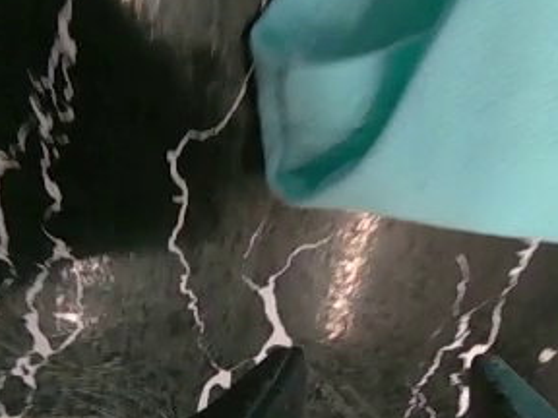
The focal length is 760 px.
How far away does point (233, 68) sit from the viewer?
162 millimetres

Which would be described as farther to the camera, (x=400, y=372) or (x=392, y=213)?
(x=400, y=372)

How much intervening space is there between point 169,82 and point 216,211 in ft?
0.100

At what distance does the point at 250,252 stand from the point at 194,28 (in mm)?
52

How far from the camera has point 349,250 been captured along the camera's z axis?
0.624ft

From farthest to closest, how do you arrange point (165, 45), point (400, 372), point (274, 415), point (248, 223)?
point (400, 372)
point (248, 223)
point (165, 45)
point (274, 415)

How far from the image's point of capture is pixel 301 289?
0.620 feet

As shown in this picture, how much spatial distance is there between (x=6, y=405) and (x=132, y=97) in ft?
0.240

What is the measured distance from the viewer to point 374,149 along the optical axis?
0.516ft

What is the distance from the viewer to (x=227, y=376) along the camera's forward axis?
0.627 ft

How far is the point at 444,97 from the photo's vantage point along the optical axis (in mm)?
158

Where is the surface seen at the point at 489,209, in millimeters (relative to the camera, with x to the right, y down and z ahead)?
(50, 0, 177)

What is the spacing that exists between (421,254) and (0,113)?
0.106 metres

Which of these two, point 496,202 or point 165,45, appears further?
point 496,202

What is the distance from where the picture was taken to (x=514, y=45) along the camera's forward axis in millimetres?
159

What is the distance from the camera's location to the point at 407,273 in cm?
20.0

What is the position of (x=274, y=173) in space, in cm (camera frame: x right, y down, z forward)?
(-0.1, -0.8, 16.8)

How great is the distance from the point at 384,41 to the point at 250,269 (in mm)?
61

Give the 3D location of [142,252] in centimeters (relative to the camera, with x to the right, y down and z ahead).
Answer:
(-2.9, 1.0, 17.0)

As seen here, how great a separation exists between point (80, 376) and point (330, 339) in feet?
0.205

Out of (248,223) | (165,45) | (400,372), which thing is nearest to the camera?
(165,45)

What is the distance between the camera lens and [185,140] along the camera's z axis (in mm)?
164

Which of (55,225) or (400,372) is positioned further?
(400,372)
